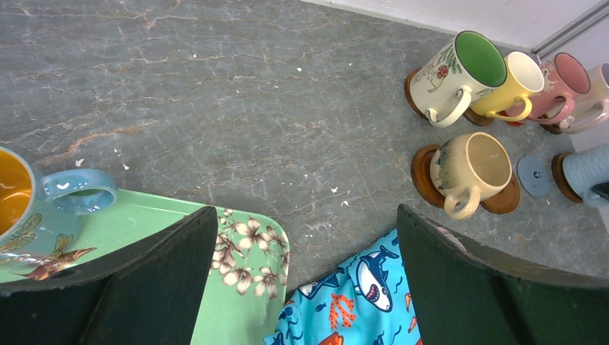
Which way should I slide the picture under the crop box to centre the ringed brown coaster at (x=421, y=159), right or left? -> left
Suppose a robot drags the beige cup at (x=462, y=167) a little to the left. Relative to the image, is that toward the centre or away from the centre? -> toward the centre
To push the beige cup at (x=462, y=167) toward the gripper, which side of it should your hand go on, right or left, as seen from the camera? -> right
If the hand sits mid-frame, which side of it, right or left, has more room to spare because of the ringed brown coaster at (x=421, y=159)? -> left
